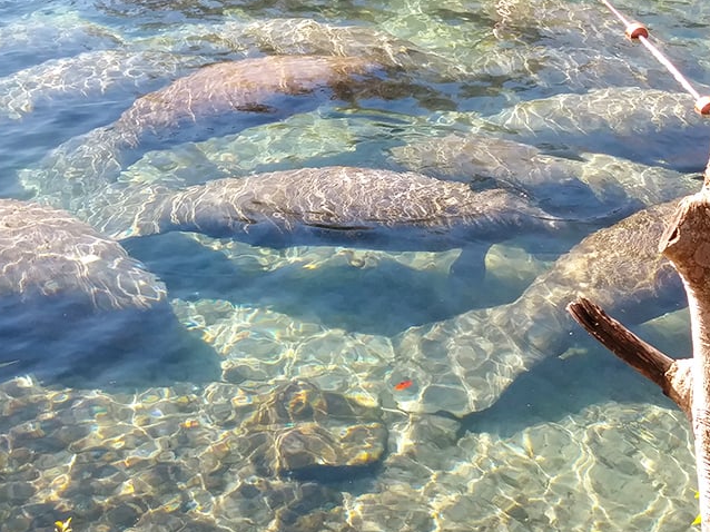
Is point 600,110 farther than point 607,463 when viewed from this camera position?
Yes

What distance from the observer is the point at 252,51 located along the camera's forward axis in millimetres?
10323

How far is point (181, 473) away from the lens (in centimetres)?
501

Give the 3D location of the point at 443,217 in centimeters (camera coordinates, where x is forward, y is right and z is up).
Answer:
(670, 72, 40)

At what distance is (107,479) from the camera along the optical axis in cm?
495

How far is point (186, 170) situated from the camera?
816 centimetres

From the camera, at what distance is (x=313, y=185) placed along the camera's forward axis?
6.95m

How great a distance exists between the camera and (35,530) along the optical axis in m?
4.59

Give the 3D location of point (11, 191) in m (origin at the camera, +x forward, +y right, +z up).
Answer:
(7.86, -3.28, 0.71)

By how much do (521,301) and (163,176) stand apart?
3889mm

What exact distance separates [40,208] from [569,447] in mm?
4566

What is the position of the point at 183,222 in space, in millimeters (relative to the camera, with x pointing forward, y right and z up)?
(7031, -1471, 376)

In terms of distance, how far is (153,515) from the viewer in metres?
4.73

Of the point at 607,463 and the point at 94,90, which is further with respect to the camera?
the point at 94,90

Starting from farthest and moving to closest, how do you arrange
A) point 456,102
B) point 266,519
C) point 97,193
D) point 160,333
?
point 456,102
point 97,193
point 160,333
point 266,519

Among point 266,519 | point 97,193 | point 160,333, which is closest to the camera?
point 266,519

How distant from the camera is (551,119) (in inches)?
341

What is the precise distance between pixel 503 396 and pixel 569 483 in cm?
82

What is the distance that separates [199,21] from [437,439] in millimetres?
8376

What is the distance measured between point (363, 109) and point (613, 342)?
6919 millimetres

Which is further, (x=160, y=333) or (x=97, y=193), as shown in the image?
(x=97, y=193)

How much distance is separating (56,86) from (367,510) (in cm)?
701

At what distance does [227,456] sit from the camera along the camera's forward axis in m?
5.12
